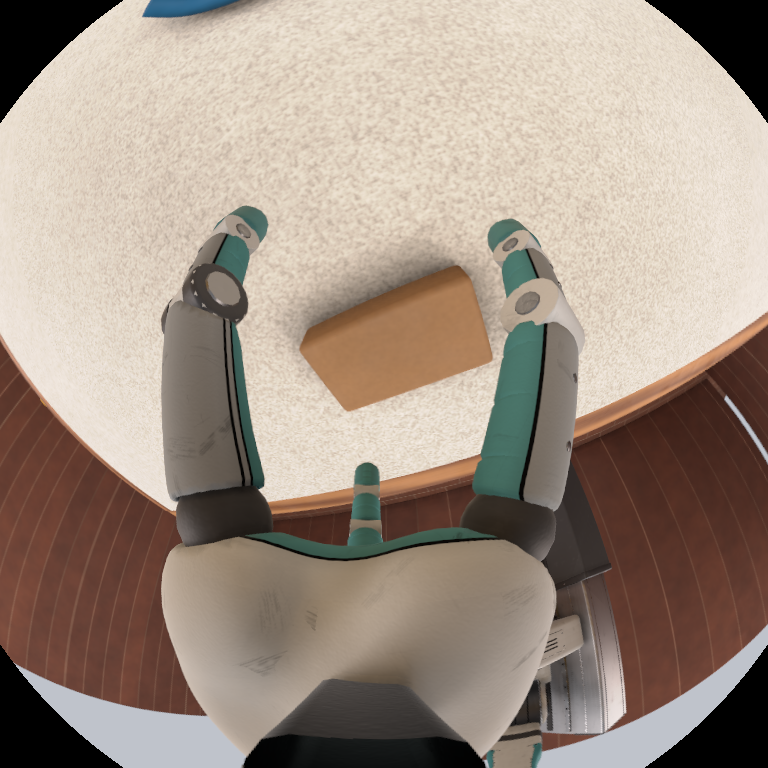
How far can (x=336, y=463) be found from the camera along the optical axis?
367 millimetres

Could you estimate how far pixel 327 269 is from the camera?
202 millimetres

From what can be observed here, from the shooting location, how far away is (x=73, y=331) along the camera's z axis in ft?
0.69

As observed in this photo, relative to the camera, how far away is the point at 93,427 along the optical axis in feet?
1.15

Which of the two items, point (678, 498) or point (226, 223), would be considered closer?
point (226, 223)

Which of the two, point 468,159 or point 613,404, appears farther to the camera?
point 613,404

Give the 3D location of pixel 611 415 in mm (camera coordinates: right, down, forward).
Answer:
(345, 48, 324)

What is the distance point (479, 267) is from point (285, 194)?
0.16 metres

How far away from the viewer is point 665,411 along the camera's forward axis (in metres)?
1.33

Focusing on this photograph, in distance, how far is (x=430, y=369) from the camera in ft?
0.73

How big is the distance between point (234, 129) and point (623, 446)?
2.27 metres

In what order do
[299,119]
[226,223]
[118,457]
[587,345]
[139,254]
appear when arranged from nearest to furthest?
[226,223] < [299,119] < [139,254] < [587,345] < [118,457]

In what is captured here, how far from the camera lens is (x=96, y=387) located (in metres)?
0.28

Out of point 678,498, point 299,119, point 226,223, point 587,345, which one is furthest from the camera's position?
point 678,498

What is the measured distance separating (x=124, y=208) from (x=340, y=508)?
225.7 centimetres

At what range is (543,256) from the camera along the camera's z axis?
7.0cm

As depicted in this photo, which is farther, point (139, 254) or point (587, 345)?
point (587, 345)

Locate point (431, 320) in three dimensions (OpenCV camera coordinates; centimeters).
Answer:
(3.4, -4.5, 19.4)

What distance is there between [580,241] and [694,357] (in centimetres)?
34.4

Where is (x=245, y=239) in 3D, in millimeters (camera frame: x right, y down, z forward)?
(-44, -46, 74)

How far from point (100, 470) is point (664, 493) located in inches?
137.07

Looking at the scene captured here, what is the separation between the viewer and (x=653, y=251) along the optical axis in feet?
0.54

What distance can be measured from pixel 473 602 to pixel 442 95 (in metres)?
0.24
